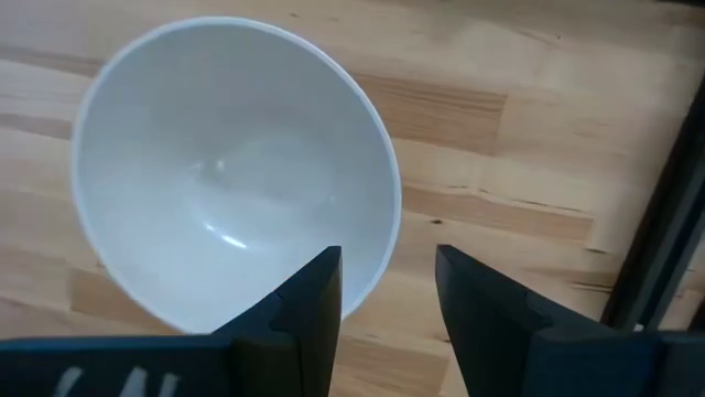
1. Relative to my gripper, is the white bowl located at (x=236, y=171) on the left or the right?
Left
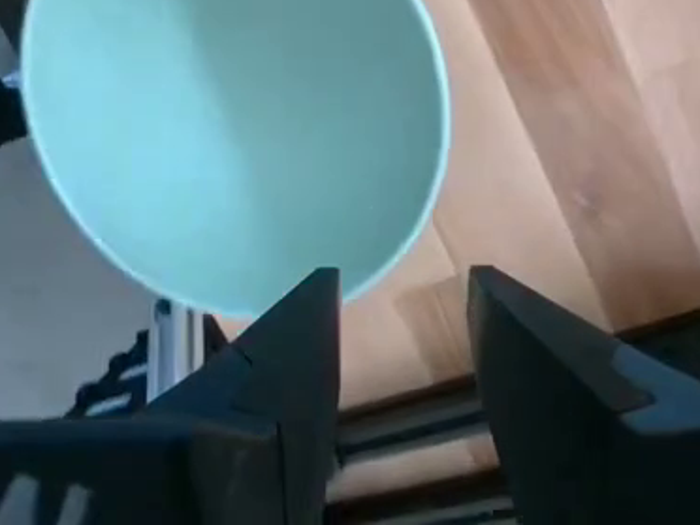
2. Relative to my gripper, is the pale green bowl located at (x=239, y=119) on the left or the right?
Left
